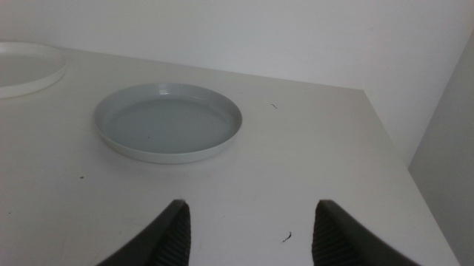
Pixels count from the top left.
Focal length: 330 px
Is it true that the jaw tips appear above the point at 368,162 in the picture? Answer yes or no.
No
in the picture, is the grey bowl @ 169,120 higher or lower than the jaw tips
Higher
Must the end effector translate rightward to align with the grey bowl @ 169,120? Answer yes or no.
No
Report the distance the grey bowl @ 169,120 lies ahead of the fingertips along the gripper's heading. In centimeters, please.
Approximately 32.9 cm
